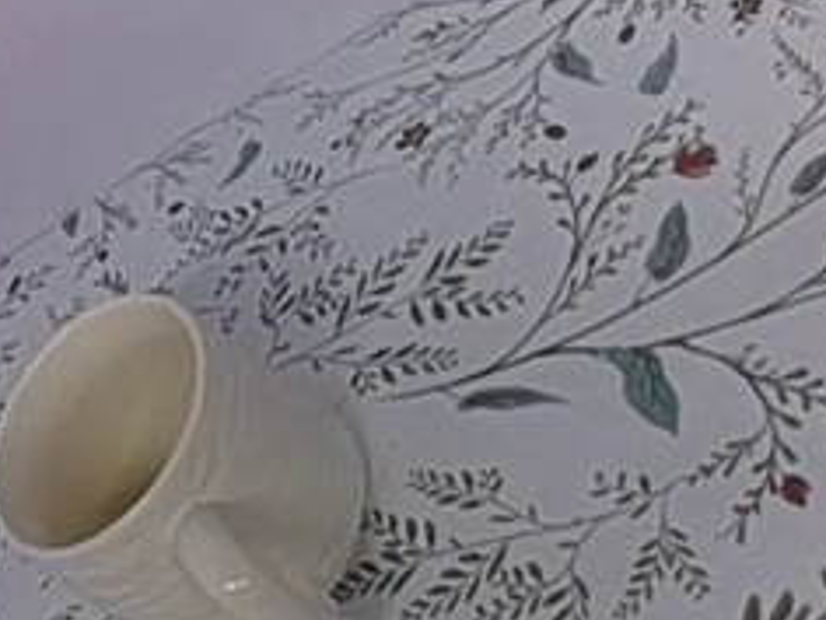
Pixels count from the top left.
- The mug is how far from the camera? Tell me briefly.
- 0.396 metres or so.
- What's the grasp width for the mug? Tell me briefly.
- Approximately 0.088 metres.
